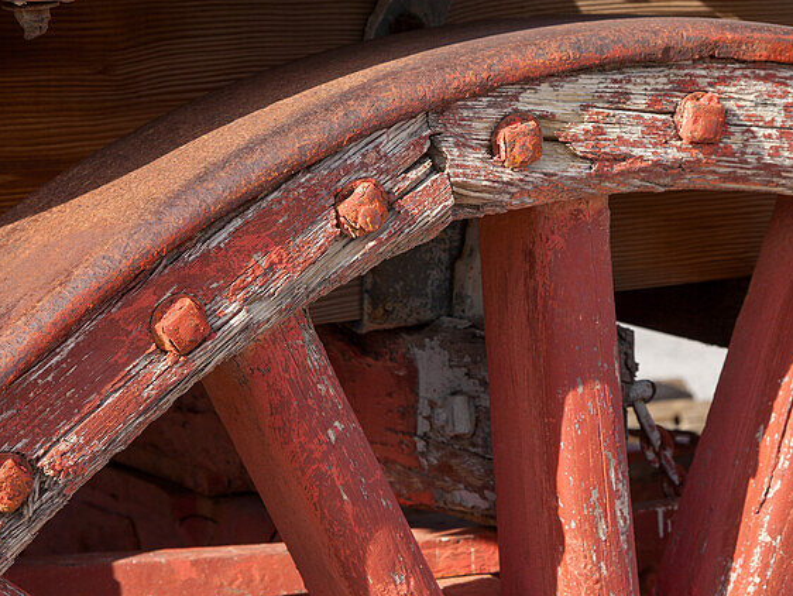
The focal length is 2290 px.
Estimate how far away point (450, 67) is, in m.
1.864
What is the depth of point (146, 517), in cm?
272.7
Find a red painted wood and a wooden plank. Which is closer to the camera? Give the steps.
Red painted wood: at (563, 493), depth ≈ 203.8 cm
Wooden plank: at (227, 571), depth ≈ 226.1 cm
Depths: 203.8 < 226.1
Closer to the camera: red painted wood
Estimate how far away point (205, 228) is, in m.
1.784
